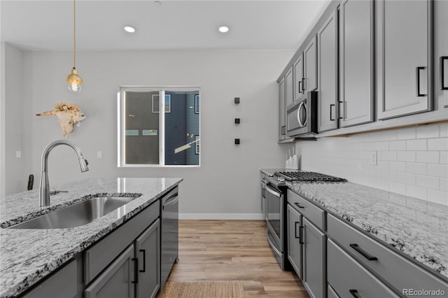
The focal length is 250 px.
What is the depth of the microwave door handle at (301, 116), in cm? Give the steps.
Endpoints: (301, 101), (301, 127)
Real size ≈ 27.1 cm
Apparent size = 127 - 101 = 26 px
Distance from the camera = focal length · real size / apparent size = 250 · 27.1 / 26 = 260.6 cm
